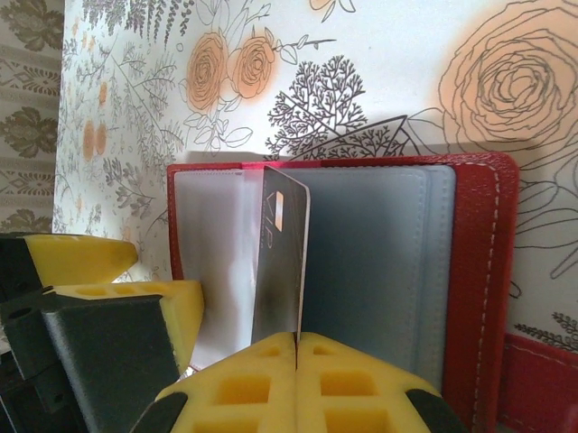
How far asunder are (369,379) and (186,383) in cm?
3.6

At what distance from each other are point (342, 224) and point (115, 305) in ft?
0.27

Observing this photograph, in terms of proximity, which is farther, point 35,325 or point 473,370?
point 35,325

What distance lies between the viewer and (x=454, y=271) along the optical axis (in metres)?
0.08

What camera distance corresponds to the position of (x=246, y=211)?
0.472ft

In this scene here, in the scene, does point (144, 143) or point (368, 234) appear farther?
point (144, 143)

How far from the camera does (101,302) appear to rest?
4.72 inches

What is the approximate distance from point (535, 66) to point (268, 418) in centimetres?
9.1

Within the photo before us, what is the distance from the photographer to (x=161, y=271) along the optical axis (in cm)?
21.7

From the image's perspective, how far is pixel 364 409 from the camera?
0.191ft

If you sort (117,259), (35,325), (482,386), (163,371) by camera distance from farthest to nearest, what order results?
(117,259)
(163,371)
(35,325)
(482,386)

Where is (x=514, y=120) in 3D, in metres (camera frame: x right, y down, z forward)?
(0.052, -0.022, 0.081)

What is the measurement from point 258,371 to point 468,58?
9.0 centimetres

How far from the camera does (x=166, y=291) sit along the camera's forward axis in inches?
5.70

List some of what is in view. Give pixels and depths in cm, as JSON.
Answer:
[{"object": "black credit card", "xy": [281, 262], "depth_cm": 10.3}]

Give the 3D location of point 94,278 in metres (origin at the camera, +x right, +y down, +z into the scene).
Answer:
(-0.126, 0.040, 0.224)

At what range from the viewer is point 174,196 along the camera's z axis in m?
0.18

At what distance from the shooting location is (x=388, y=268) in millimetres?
93
